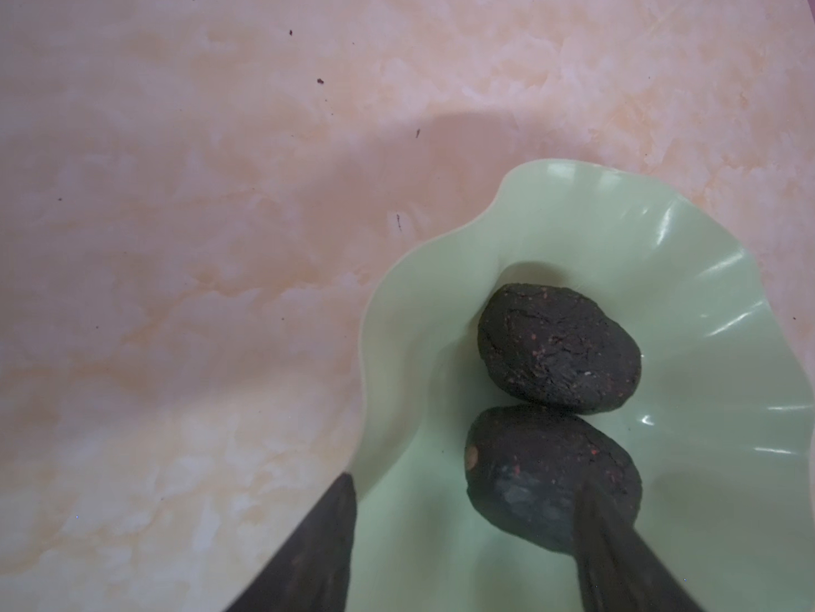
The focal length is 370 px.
claw alignment to the fruit bowl located at (592, 229) (cm; count left and down as positive): -6.2, -3.1
gripper advance needed to reach the fruit bowl located at (592, 229) (cm): 10.3
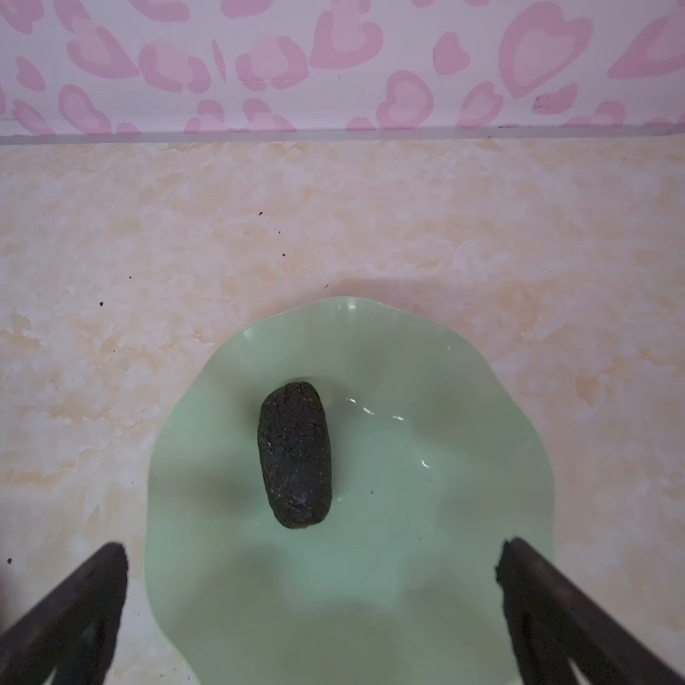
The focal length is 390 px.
claw alignment to the fruit bowl located at (365, 597) (cm; positive means left and down): -3.6, +15.3
gripper advance needed to reach the fruit bowl located at (365, 597) (cm): 8.5
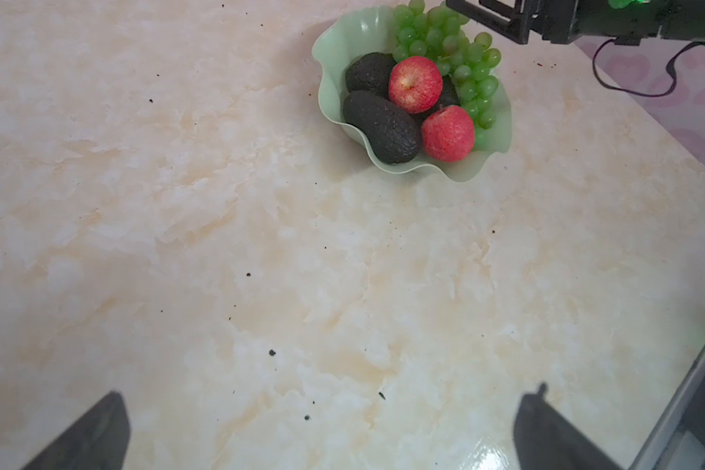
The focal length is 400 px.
claw alignment to the fruit bowl located at (362, 31) (cm; use signs: + is left and down): -5.6, -2.8
gripper advance needed to reach the fruit bowl located at (362, 31) (cm): 43.3
